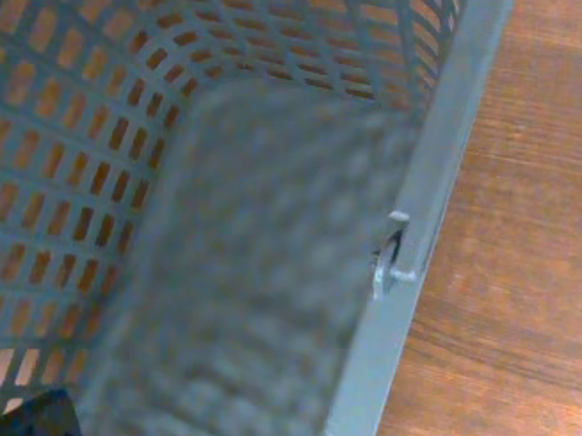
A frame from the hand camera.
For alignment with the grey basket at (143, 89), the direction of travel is left.
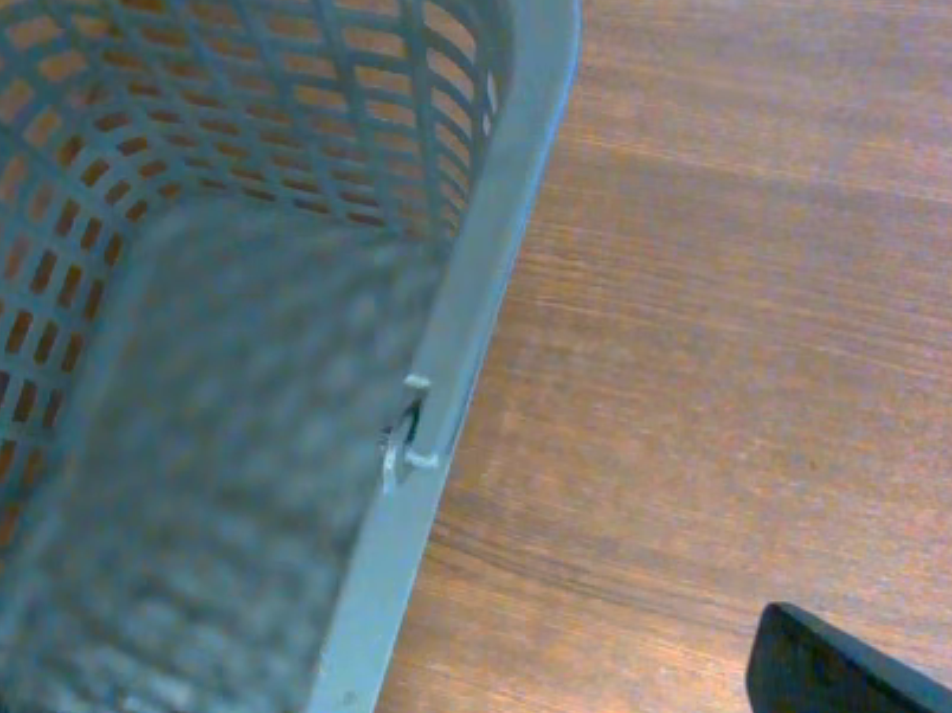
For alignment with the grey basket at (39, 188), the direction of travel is left.
